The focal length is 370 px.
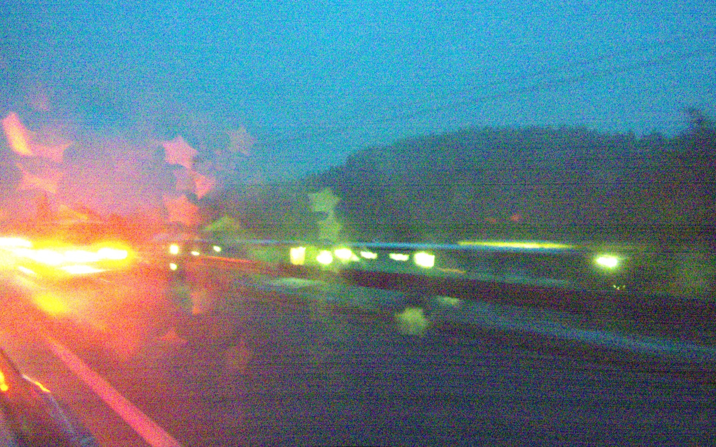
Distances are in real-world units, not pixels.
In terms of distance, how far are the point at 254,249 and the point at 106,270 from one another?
3711 cm

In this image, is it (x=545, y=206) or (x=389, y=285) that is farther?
(x=389, y=285)

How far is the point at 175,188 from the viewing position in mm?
3370

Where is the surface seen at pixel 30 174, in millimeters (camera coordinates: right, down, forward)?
(-3083, -447, 3566)

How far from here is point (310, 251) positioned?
5157 centimetres

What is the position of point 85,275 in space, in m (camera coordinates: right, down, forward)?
(-6.18, 1.20, 8.60)

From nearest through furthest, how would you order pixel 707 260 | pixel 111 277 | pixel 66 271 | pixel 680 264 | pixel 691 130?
1. pixel 66 271
2. pixel 111 277
3. pixel 680 264
4. pixel 707 260
5. pixel 691 130

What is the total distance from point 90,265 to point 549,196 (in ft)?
60.1

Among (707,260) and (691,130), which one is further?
(691,130)

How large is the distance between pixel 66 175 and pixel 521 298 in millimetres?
29969

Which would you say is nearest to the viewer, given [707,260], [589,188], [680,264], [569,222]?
[680,264]

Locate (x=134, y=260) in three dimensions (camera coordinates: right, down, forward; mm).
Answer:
(-5469, 941, 9336)

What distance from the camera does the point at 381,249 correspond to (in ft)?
127

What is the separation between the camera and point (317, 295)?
147 ft

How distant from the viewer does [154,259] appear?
1321 cm

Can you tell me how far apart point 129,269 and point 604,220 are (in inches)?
786

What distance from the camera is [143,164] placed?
3.42 metres

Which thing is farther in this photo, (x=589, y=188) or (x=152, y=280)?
(x=589, y=188)

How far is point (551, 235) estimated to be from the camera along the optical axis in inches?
722

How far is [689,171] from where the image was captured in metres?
30.9

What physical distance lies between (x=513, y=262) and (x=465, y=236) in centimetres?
1035

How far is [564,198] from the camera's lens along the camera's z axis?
1833cm

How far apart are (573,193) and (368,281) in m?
24.6
